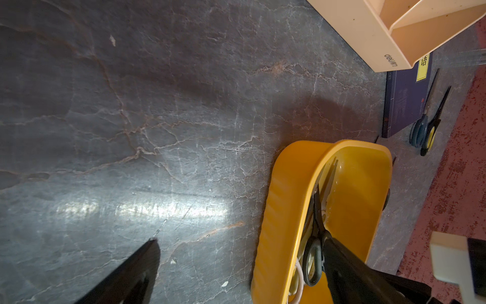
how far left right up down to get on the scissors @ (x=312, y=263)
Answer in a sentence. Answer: The alignment correction needed for the scissors @ (x=312, y=263) in the end effector's frame is 102 mm to the right and 155 mm down.
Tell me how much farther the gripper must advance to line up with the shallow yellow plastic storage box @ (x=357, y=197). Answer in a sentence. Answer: Along the tool axis, the shallow yellow plastic storage box @ (x=357, y=197) sits beyond the tool tip by 133 mm.
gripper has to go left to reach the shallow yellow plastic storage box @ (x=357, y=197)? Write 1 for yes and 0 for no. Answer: 0
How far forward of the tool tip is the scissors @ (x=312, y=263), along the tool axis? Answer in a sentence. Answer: Ignoring sideways offset, the scissors @ (x=312, y=263) are ahead of the fingertips along the gripper's pointing direction by 87 mm.
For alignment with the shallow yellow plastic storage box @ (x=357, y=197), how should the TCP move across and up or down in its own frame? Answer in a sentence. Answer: The alignment correction needed for the shallow yellow plastic storage box @ (x=357, y=197) in the tool frame is 171 mm to the right and 84 mm down.
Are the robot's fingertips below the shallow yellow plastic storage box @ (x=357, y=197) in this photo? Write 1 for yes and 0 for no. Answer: 1.
